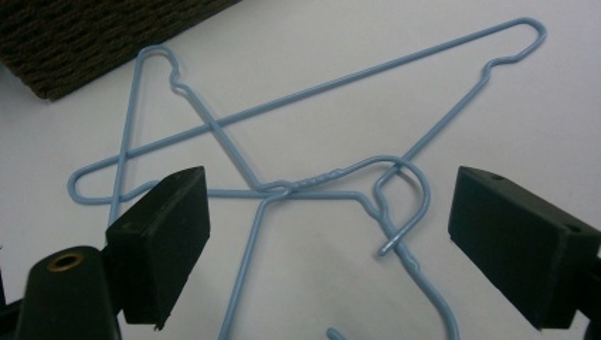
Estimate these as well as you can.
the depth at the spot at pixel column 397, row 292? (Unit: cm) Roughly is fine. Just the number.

16

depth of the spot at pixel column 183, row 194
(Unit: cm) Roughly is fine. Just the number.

8

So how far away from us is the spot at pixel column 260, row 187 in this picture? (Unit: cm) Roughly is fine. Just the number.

20

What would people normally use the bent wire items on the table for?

Hanging up clothes

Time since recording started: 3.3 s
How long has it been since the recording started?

It has been 3.3 seconds since the recording started.

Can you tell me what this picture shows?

Overlapping wire hangers lie on a pale surface between two dark gripper fingers, with a brown woven object in the top left corner.

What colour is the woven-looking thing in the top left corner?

It is dark brown.

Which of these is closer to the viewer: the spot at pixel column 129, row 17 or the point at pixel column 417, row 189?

point at pixel column 417, row 189

